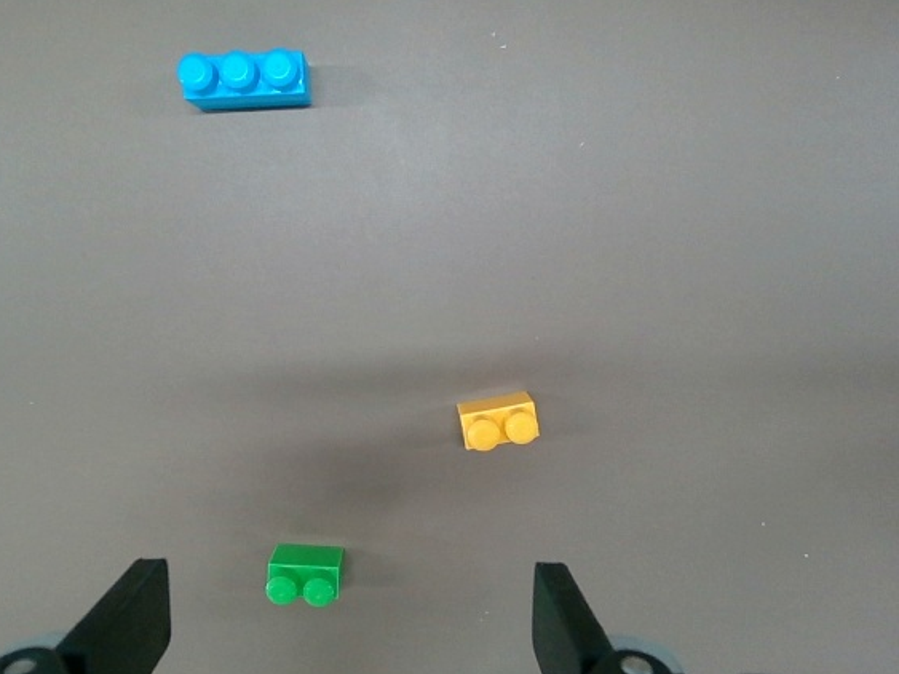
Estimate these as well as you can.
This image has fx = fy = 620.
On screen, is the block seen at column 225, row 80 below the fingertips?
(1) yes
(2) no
2
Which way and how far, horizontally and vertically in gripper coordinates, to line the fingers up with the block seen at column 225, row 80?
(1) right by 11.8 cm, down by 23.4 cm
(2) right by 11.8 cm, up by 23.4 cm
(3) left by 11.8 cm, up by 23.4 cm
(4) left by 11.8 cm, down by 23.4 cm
3
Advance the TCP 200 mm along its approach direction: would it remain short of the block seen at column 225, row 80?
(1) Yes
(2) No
1
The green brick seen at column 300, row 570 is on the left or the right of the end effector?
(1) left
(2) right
1
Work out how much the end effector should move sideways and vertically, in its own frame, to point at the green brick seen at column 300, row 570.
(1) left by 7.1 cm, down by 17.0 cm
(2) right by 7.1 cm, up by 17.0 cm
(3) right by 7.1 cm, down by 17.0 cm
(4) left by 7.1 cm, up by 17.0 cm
1
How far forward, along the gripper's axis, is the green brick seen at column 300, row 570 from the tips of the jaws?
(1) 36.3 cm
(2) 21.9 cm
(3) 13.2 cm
1
